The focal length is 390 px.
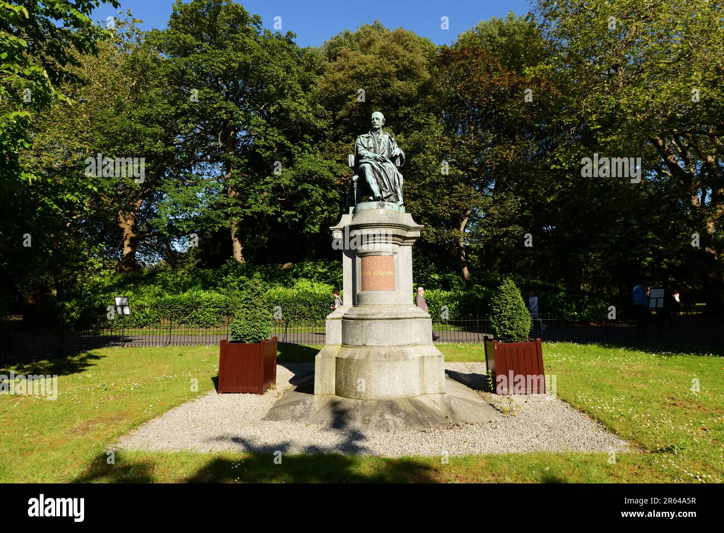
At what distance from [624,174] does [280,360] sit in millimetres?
19875

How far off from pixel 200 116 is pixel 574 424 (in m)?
25.8

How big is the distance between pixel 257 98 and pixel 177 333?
1568cm

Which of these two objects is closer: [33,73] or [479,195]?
[33,73]

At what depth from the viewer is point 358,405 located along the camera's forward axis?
6.73m

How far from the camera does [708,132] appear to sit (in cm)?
1596

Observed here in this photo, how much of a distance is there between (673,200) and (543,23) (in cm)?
1221

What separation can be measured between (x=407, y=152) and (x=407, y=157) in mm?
347

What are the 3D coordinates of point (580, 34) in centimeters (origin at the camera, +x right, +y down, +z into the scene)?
(1112, -1182, 1984)

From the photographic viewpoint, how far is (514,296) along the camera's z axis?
28.1 ft

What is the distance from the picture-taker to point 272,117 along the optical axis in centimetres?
2691

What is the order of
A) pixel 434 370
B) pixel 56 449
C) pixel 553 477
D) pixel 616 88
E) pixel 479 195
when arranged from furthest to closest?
pixel 479 195 > pixel 616 88 > pixel 434 370 > pixel 56 449 > pixel 553 477

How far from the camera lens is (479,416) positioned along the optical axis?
21.8 ft

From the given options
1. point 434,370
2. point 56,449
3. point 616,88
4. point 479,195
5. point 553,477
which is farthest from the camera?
point 479,195

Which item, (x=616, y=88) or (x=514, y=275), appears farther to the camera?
(x=514, y=275)

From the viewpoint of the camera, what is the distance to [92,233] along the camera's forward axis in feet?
93.6

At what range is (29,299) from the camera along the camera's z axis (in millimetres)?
23984

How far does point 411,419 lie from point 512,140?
947 inches

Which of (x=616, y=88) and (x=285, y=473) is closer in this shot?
(x=285, y=473)

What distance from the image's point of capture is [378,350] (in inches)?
282

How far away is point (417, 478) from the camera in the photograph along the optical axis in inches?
173

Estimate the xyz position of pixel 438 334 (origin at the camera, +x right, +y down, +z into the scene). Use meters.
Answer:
(3.31, 2.96, 16.95)

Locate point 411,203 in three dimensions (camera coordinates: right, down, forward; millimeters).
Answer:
(3091, -3981, 24391)
